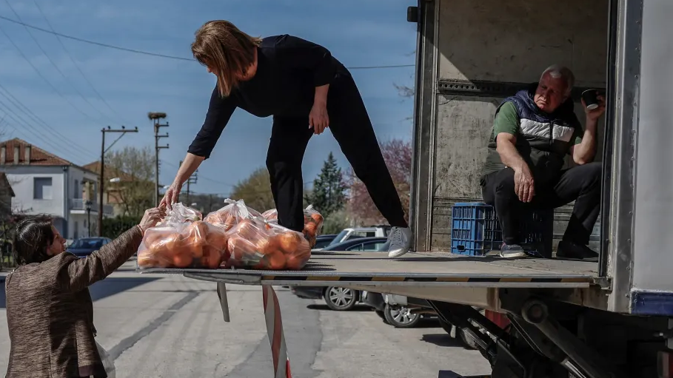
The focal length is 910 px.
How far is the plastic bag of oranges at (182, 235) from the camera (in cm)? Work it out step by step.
Endpoints: (138, 247), (226, 247)
Actual span ≈ 33.9 cm
Span in the image = 226 − 138 = 88 px
Depth = focal length × actual span ÷ span in the image = 910 × 33.9 ÷ 88 = 350.6 cm
